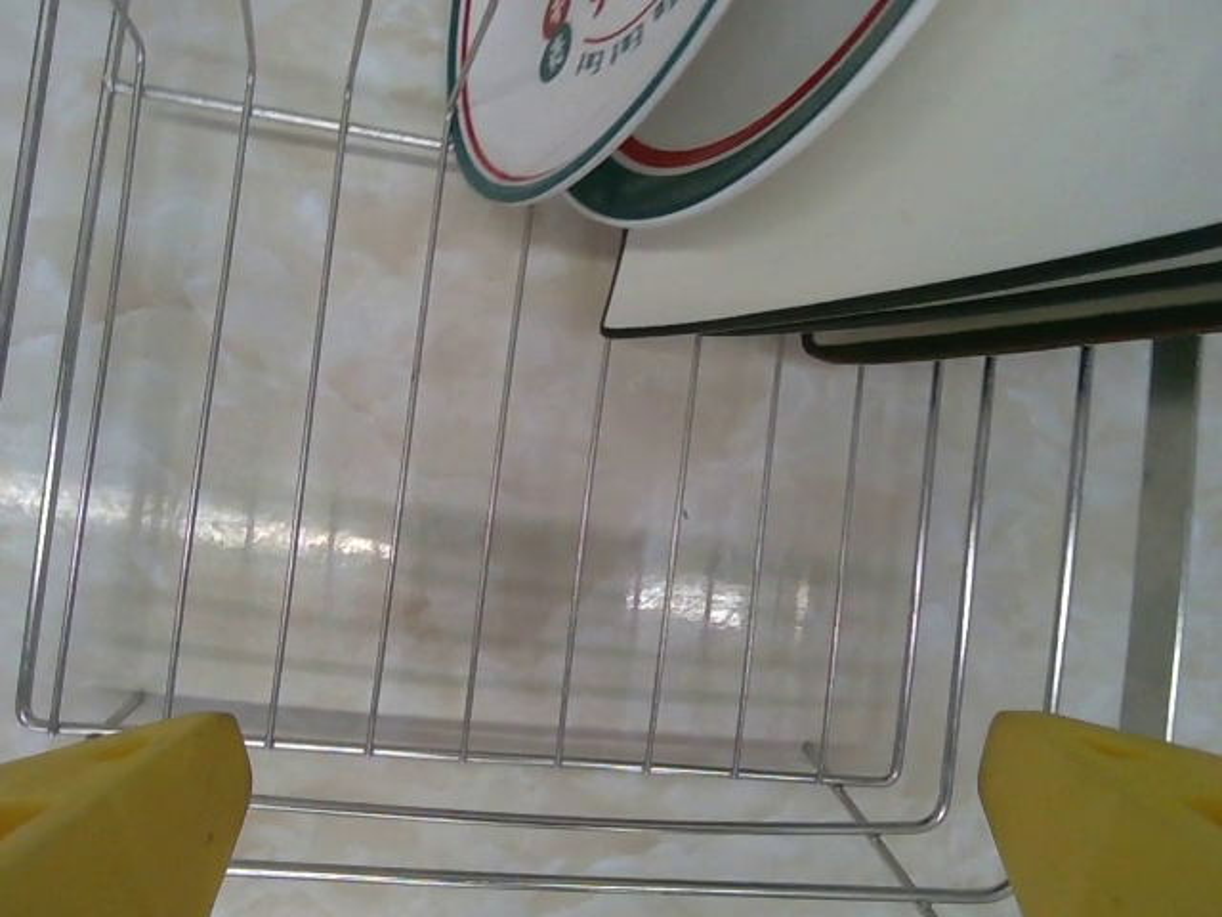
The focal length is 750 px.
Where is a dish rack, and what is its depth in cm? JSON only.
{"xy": [739, 600], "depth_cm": 27.8}
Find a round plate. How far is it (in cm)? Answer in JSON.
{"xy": [566, 75], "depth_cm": 20.2}
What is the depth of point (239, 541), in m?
0.253
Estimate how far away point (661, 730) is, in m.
0.273
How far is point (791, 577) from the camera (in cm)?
28.1
